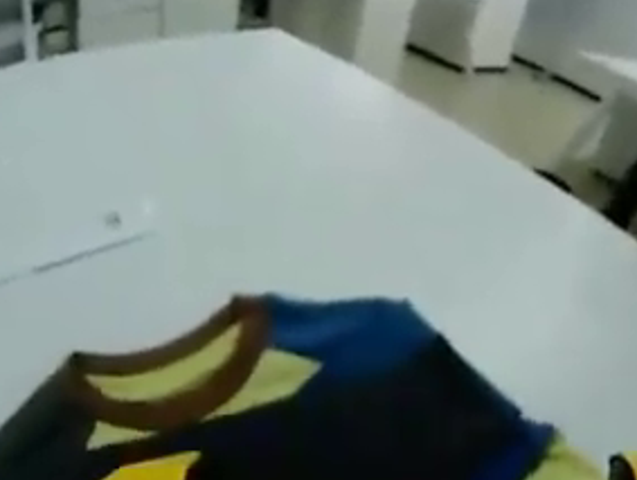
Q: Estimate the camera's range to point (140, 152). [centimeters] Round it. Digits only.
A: 48
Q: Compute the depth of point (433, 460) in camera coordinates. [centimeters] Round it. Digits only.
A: 23
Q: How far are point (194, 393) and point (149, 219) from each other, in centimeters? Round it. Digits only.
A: 18
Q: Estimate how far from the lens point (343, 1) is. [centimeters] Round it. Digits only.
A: 277
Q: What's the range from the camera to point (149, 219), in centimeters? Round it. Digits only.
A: 39
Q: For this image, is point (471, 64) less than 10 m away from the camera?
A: Yes.
